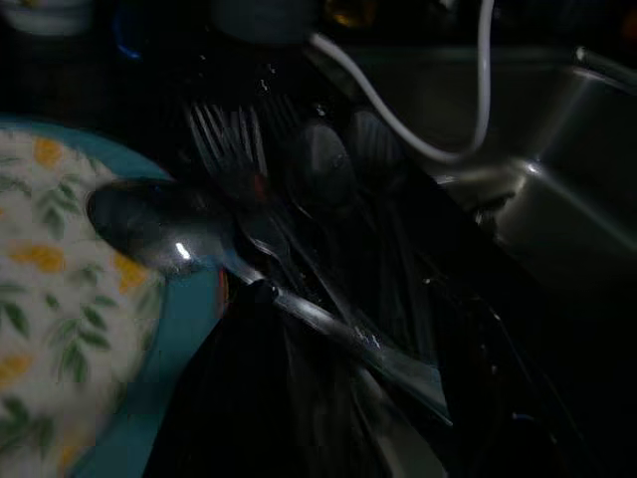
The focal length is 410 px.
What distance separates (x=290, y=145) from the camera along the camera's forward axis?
0.713 feet

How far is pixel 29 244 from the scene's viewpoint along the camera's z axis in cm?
16.0

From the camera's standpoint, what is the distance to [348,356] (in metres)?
0.14

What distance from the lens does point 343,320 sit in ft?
0.48

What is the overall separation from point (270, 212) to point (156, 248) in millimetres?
52

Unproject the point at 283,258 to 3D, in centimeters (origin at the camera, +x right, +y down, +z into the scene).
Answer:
(-1.6, 0.9, 16.5)

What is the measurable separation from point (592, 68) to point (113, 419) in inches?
29.35

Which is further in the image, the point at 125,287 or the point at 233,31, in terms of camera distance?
the point at 233,31

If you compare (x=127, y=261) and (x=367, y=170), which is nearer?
(x=127, y=261)

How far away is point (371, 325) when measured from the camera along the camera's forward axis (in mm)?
150

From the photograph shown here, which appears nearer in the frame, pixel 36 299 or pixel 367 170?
pixel 36 299

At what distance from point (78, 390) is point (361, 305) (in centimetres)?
9.9

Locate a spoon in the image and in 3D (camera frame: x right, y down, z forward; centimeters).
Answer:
[159, 227], at (-6.4, -0.3, 15.9)

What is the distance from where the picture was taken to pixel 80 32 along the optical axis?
0.34 metres

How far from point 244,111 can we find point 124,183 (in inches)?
4.27

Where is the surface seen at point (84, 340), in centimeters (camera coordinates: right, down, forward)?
(-8.1, 3.5, 13.7)

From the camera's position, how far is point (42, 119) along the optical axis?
0.25 meters

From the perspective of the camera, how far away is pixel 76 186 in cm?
18.6
